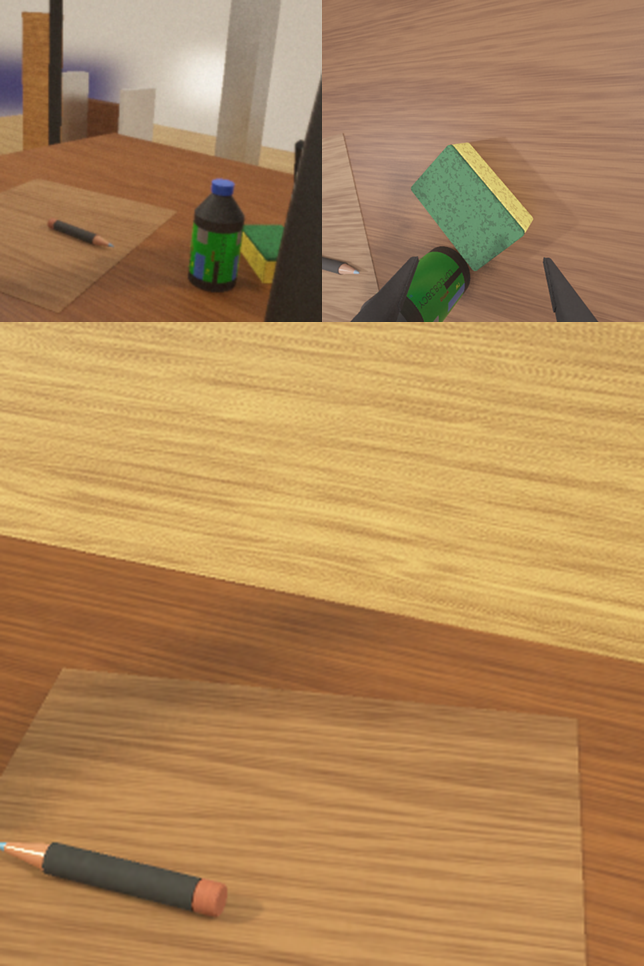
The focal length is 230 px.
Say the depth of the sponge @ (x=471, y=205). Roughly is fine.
roughly 23 cm

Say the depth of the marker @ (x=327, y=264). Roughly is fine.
roughly 39 cm

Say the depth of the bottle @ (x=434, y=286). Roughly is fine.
roughly 24 cm

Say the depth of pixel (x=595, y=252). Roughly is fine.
roughly 23 cm

